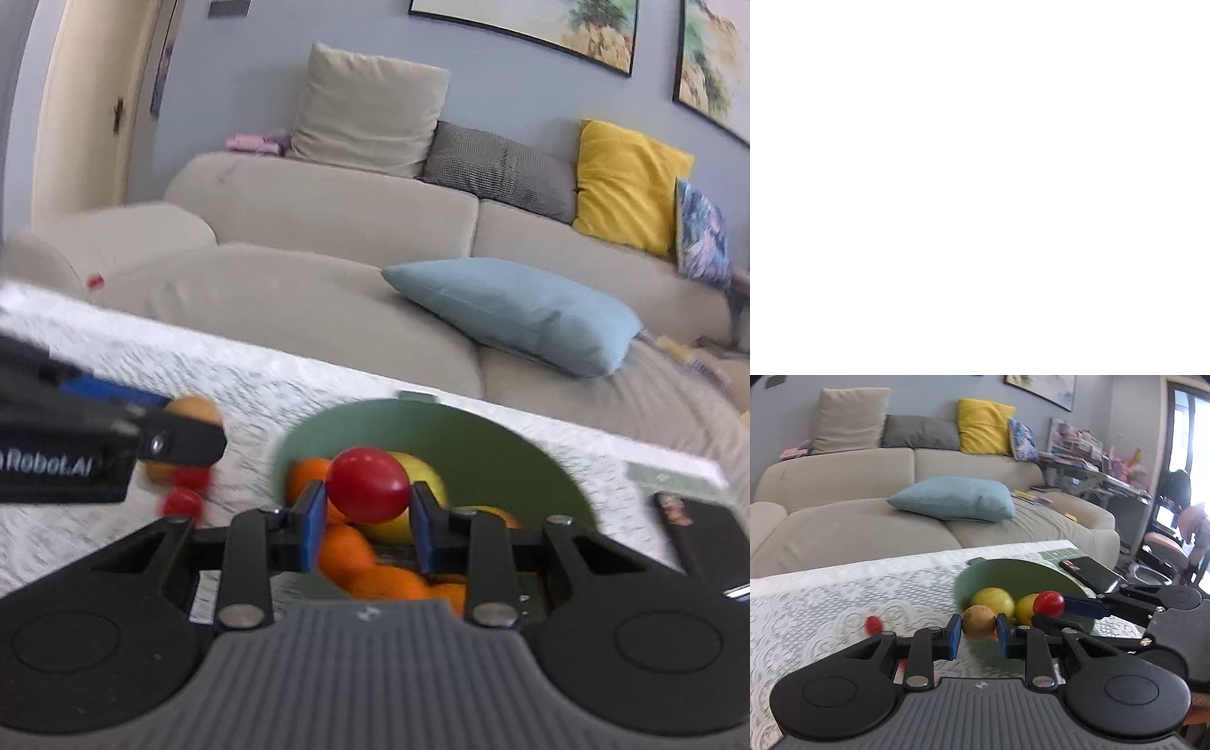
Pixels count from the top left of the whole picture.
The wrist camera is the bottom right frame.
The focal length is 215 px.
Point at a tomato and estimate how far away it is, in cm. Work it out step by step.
Location: (1049, 604)
Endpoints: (1033, 601), (1065, 605)
Size in the image = sqrt((1065 - 1033)**2 + (605 - 601)**2) = 32 px
True size ~ 2.9 cm
Depth = focal length * true size / size in the image = 215 * 2.9 / 32 = 19.5 cm
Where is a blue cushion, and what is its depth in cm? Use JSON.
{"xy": [951, 499], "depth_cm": 69.7}
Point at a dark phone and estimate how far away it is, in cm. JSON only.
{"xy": [1090, 571], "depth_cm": 51.9}
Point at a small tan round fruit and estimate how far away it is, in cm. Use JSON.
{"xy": [979, 627], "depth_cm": 14.6}
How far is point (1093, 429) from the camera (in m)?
1.713
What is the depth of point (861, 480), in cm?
92.6
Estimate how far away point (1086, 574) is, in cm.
50.4
